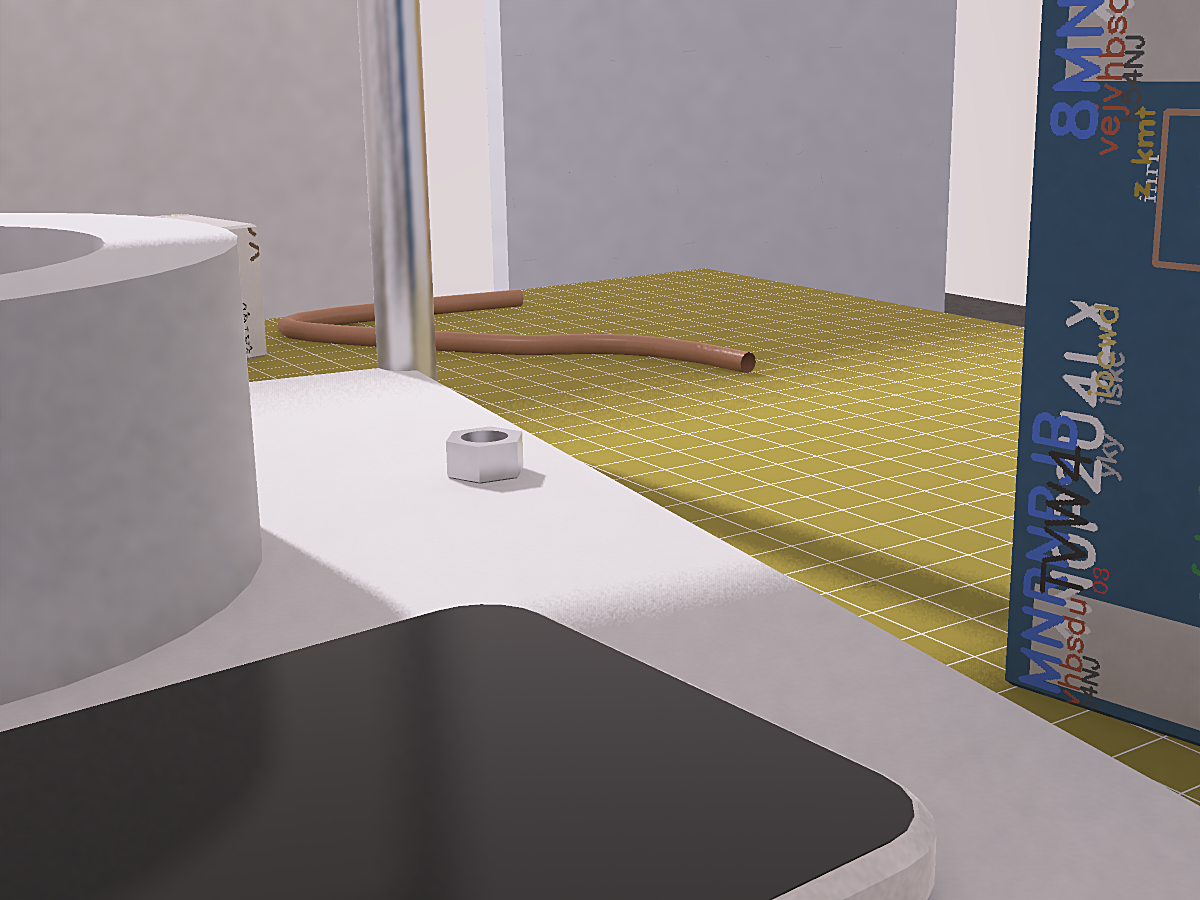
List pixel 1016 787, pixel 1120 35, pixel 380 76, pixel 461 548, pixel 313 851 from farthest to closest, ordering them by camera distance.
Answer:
1. pixel 380 76
2. pixel 461 548
3. pixel 1120 35
4. pixel 1016 787
5. pixel 313 851

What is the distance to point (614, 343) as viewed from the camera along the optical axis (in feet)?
1.463

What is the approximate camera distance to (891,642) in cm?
19.6

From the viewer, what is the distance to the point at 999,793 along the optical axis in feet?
0.513

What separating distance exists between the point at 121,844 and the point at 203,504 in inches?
3.05

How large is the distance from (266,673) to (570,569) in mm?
65

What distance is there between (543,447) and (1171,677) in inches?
5.17

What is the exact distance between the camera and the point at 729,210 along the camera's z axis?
1.600 m

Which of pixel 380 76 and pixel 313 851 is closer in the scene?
pixel 313 851

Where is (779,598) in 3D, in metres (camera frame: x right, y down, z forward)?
(0.025, 0.021, 0.212)

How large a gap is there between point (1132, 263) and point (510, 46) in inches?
50.75

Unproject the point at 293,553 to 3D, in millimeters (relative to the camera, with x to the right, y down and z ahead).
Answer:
(-47, 16, 234)

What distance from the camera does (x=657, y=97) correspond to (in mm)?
1522

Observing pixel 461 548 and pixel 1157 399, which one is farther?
pixel 461 548

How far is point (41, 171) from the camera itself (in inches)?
28.58

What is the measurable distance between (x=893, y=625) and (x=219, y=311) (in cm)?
11.3

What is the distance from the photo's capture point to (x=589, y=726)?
0.154 metres

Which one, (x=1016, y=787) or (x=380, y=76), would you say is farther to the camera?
(x=380, y=76)

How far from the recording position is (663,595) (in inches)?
8.41

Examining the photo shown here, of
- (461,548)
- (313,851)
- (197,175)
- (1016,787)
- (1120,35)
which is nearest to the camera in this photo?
(313,851)

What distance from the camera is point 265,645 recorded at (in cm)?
19.8

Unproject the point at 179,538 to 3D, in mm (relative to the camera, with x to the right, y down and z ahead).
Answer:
(-55, 12, 200)

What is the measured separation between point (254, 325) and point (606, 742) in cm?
32.3
